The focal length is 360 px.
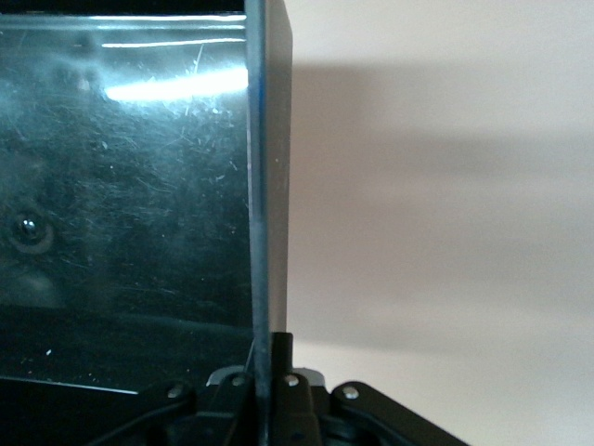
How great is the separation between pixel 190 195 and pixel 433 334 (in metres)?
0.27

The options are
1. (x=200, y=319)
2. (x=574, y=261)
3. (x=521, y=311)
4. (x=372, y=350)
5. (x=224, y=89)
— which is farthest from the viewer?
(x=372, y=350)

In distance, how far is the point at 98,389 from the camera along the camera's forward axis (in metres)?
0.25

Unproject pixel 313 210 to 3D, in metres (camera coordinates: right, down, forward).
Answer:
(0.012, -0.013, 0.324)

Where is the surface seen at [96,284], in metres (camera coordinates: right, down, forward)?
(-0.131, 0.039, 0.231)

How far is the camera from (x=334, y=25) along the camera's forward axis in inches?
10.60

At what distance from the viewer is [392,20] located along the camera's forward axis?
0.26 meters

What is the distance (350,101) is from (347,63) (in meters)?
0.03

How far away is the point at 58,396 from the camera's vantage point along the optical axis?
0.23 meters

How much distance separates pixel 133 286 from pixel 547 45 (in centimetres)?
33.0

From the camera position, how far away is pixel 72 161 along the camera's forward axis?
20.8cm

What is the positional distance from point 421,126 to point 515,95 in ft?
0.23

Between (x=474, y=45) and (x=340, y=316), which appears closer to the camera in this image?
(x=474, y=45)

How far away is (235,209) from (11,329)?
0.18 meters

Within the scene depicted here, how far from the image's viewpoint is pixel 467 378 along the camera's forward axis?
0.36 metres

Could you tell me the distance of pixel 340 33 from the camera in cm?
27.1

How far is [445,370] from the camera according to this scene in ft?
1.20

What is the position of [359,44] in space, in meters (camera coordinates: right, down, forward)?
(0.046, -0.137, 0.271)

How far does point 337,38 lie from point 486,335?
0.986ft

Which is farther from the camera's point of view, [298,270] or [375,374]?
[375,374]

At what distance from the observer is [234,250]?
0.702 feet

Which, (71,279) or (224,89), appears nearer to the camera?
(224,89)

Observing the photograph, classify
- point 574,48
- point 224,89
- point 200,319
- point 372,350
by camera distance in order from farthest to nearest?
1. point 372,350
2. point 574,48
3. point 200,319
4. point 224,89
